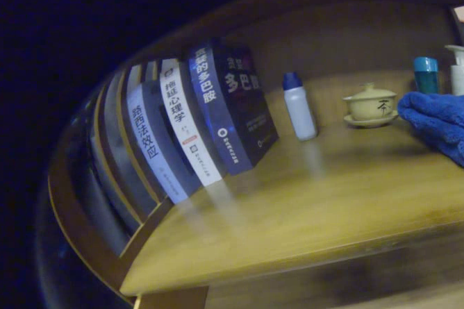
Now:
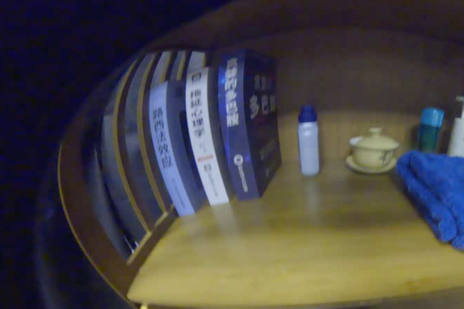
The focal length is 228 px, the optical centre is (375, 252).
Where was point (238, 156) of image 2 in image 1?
[222, 129]
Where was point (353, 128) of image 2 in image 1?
[347, 91]
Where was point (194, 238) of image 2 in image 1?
[186, 217]
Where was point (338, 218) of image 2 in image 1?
[338, 165]
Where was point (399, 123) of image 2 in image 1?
[393, 80]
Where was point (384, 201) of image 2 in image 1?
[391, 145]
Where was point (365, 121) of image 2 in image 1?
[357, 82]
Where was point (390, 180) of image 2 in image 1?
[396, 128]
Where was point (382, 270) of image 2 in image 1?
[395, 205]
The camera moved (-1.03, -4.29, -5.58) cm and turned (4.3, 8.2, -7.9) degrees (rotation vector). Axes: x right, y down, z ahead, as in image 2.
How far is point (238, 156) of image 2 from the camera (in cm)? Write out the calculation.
Same point in image 1: (222, 129)
Lens distortion: too large to triangulate
Estimated depth ≈ 23.3 cm
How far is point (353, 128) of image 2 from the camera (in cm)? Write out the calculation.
Same point in image 1: (347, 91)
Lens distortion: too large to triangulate
Estimated depth ≈ 38.0 cm
